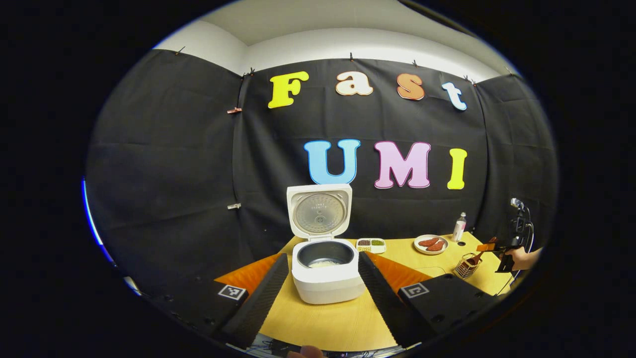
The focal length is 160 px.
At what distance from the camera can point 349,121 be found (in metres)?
0.873

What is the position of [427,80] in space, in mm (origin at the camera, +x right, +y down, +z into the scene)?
(755, -796, 678)

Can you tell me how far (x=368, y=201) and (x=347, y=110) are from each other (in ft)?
2.087

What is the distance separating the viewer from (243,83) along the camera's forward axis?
0.944 metres

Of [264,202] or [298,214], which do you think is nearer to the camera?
[298,214]

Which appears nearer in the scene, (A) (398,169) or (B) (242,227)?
(A) (398,169)

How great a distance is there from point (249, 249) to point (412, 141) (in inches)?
54.73

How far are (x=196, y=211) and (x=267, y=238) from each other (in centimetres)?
57.3

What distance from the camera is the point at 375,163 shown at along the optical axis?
2.878ft

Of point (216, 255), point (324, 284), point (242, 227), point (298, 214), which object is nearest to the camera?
point (324, 284)

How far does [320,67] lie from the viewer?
0.836 meters

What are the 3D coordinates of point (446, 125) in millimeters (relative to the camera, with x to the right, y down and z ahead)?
(835, -421, 716)

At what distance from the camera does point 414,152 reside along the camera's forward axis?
0.807 metres

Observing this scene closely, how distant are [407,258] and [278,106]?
1265 mm

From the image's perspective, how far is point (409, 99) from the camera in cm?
75.6

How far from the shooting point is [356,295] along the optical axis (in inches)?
14.96

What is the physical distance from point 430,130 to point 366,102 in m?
0.448

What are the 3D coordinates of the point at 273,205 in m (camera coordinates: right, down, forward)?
(-0.312, 0.183, 1.047)

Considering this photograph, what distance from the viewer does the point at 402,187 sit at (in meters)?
0.857

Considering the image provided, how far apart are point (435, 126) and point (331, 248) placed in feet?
3.256

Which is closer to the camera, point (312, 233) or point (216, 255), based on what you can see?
point (312, 233)

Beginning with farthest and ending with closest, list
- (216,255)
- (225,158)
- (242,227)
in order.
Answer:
(242,227) > (225,158) > (216,255)

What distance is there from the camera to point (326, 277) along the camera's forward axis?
1.170ft
